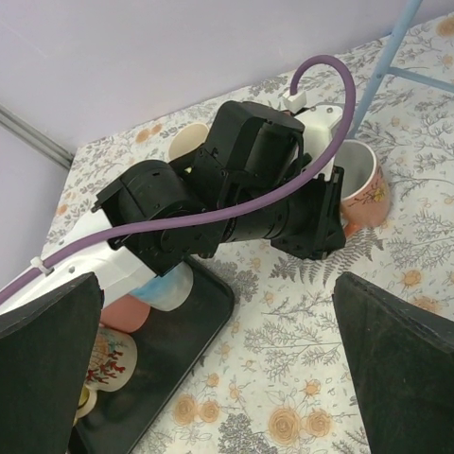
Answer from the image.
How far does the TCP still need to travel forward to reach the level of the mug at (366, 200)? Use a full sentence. The gripper's remaining advance to be level with the mug at (366, 200) is 0.234 meters.
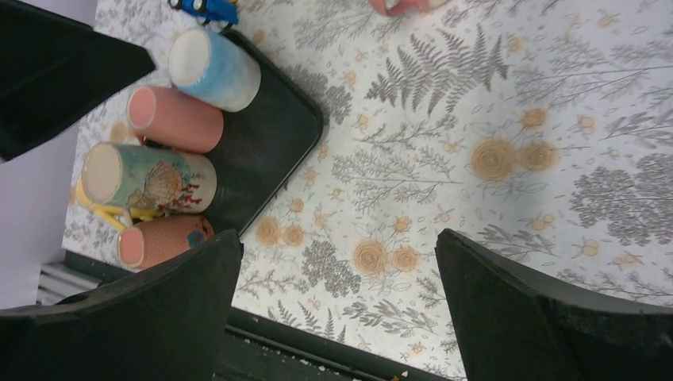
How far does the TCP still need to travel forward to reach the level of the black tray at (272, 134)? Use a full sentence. The gripper's remaining advance to be level with the black tray at (272, 134) is 0.281 meters.
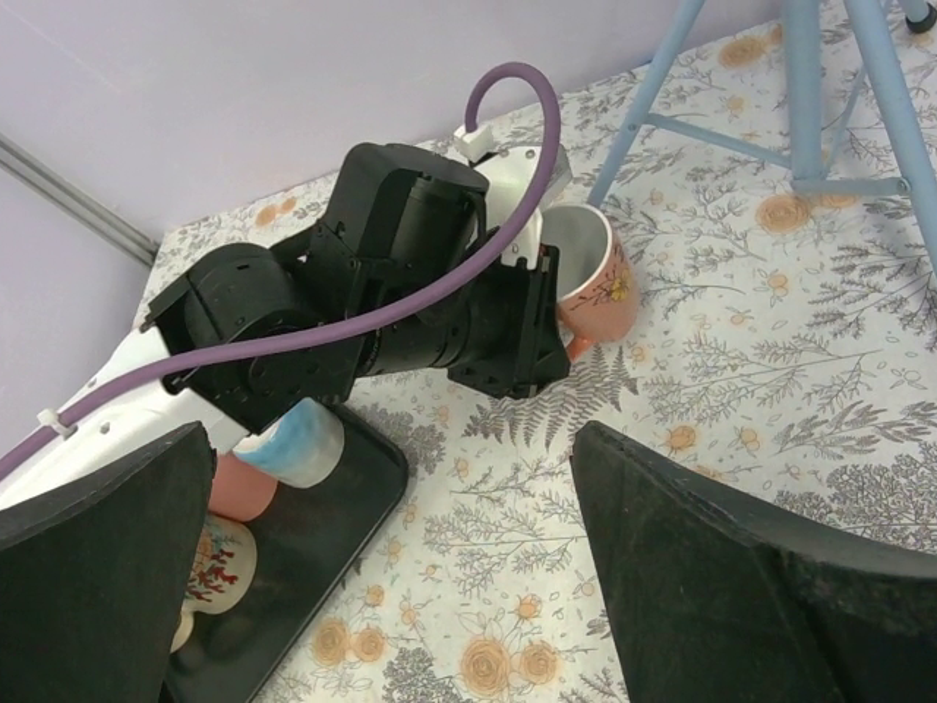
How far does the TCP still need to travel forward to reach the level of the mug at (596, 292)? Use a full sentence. The gripper's remaining advance to be level with the mug at (596, 292) is 0.228 meters.
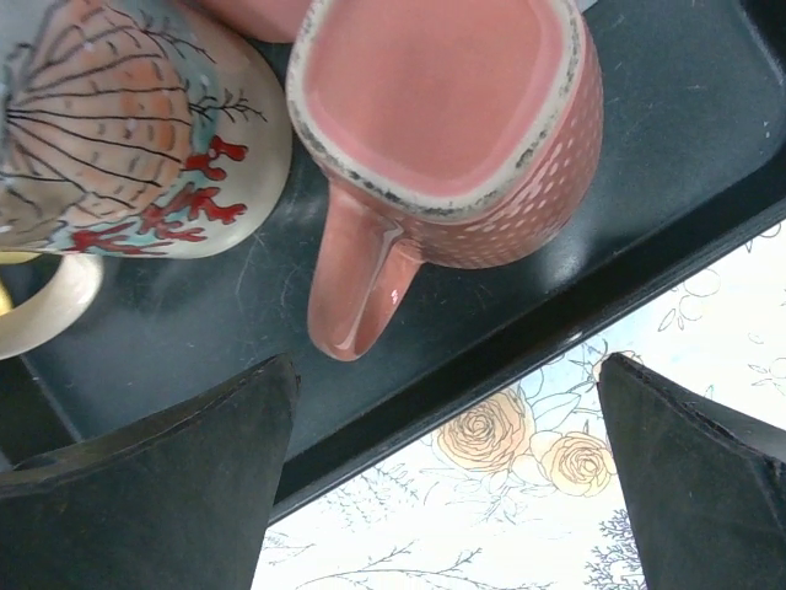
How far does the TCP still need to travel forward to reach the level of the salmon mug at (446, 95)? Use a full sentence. The gripper's remaining advance to be level with the salmon mug at (446, 95) is 0.007 meters.
